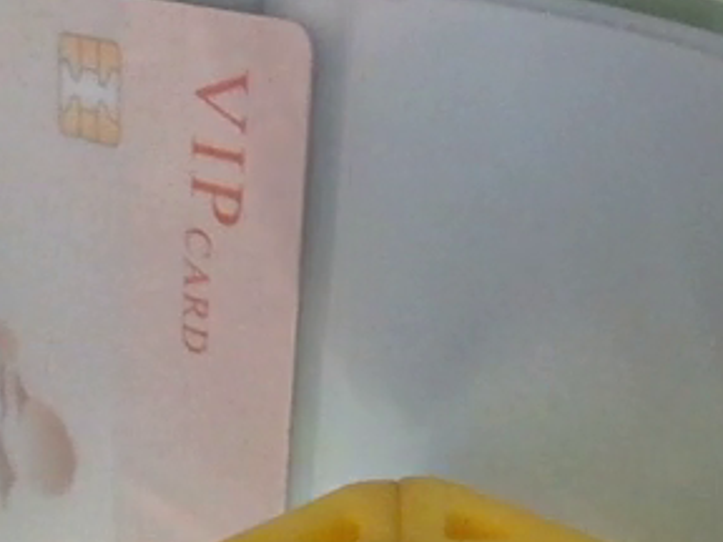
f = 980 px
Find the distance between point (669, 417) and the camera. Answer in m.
0.090
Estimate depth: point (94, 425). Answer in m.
0.125
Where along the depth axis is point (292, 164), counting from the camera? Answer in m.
0.101
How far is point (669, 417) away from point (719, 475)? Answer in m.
0.007
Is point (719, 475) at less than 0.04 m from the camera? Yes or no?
No
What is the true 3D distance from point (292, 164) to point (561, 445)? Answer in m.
0.038
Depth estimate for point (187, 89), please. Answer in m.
0.105
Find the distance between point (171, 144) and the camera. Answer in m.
0.108
